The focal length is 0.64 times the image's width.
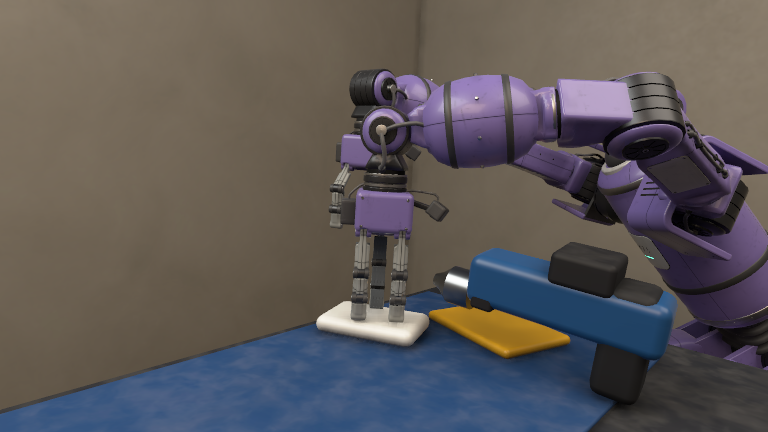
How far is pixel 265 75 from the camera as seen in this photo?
7.037ft

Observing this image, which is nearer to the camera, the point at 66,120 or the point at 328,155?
the point at 66,120

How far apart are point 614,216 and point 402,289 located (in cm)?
70.6

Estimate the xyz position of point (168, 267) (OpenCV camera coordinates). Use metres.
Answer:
(-0.840, 0.201, 1.935)

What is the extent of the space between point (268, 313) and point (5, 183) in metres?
1.147

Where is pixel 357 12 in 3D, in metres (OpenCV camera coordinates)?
(-0.133, -1.018, 2.484)

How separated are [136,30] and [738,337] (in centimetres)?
201.5

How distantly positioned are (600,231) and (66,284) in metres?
2.129

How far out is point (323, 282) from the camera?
2540 millimetres

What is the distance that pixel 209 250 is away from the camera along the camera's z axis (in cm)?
205.4

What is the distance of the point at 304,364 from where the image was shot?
2.019 ft

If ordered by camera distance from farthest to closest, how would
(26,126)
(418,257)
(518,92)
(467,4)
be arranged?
(418,257), (467,4), (26,126), (518,92)

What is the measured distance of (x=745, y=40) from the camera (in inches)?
72.07

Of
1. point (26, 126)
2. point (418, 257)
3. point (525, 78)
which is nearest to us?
point (26, 126)

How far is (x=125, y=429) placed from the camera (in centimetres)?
46.1

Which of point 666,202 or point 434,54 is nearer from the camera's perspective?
point 666,202

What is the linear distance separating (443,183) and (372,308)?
6.876 feet

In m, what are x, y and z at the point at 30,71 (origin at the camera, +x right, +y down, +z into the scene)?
(-1.096, -0.448, 1.538)

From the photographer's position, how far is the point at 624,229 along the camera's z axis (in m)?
2.161

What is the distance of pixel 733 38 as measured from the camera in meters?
1.855

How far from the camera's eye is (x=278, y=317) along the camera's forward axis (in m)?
2.357

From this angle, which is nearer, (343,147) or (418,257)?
(343,147)

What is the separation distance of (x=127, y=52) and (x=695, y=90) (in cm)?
213.1
